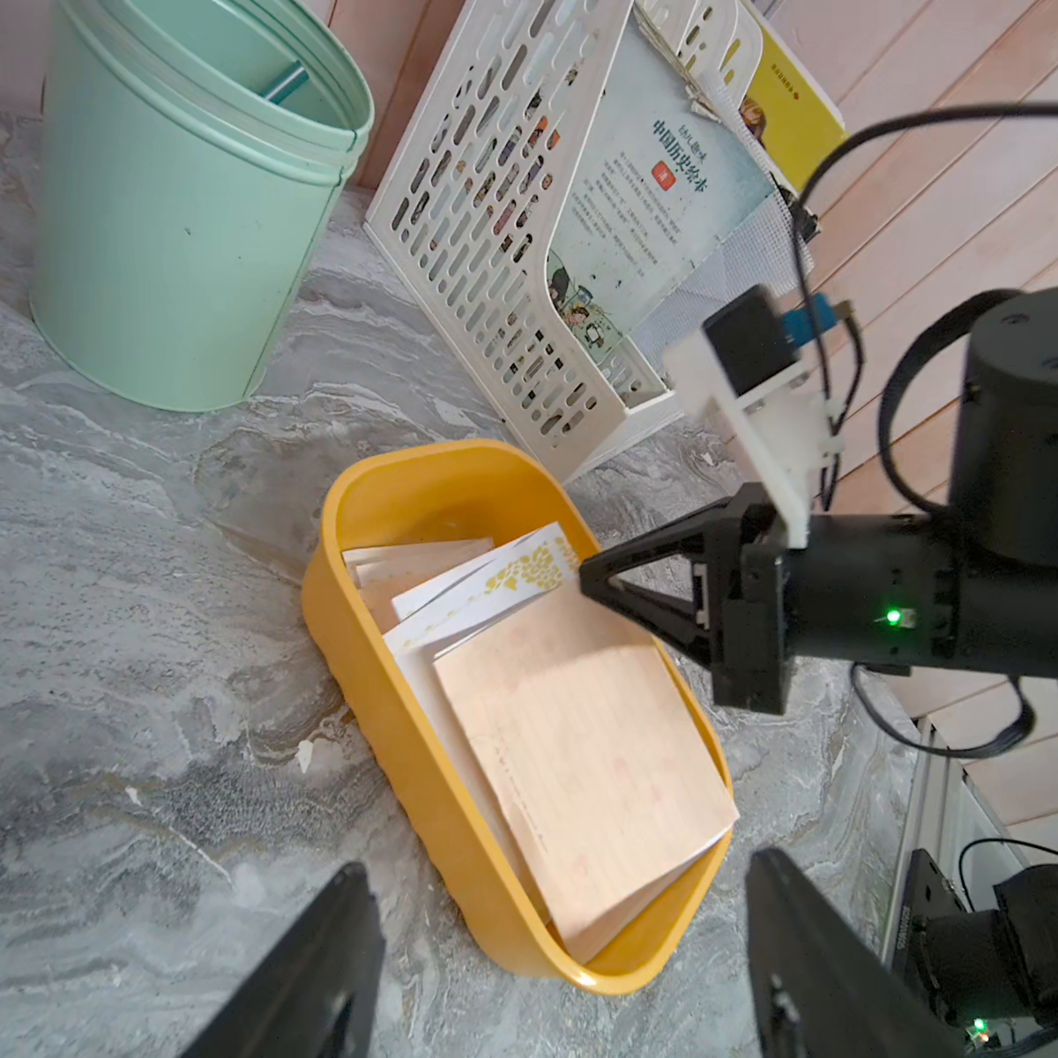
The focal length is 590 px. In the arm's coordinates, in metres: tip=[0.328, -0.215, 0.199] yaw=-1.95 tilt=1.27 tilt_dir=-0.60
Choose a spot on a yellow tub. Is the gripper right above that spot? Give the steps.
Yellow tub: pixel (458, 490)
Spot straight below the gripper: (254, 1002)
Gap right in the picture ≈ 0.023 m
Gap up in the picture ≈ 0.212 m
Picture right, in the arm's axes = (cos(yaw), sin(yaw)) = (cos(-1.95), sin(-1.95)) = (-0.370, -0.929)
Picture up, in the arm's axes = (-sin(yaw), cos(yaw)) = (0.929, -0.370)
Move = gap right × picture right + gap up × picture up = 0.023 × (-0.370, -0.929) + 0.212 × (0.929, -0.370) = (0.188, -0.100) m
Target = tip + move = (0.328, -0.215) + (0.188, -0.100) = (0.516, -0.315) m
Distance to move = √(0.188² + (-0.100)²) = 0.213 m
Lined up (within 0.02 m)? 0.213 ≥ 0.02, so no
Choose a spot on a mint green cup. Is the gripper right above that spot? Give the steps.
Mint green cup: pixel (193, 178)
Spot straight below the gripper: (254, 1002)
Gap right in the picture ≈ -0.125 m
Gap up in the picture ≈ 0.210 m
Picture right, in the arm's axes = (cos(yaw), sin(yaw)) = (cos(-1.95), sin(-1.95)) = (-0.370, -0.929)
Picture up, in the arm's axes = (-sin(yaw), cos(yaw)) = (0.929, -0.370)
Move = gap right × picture right + gap up × picture up = -0.125 × (-0.370, -0.929) + 0.210 × (0.929, -0.370) = (0.241, 0.038) m
Target = tip + move = (0.328, -0.215) + (0.241, 0.038) = (0.569, -0.177) m
Distance to move = √(0.241² + 0.038²) = 0.244 m
Lined up (within 0.02 m)? 0.244 ≥ 0.02, so no
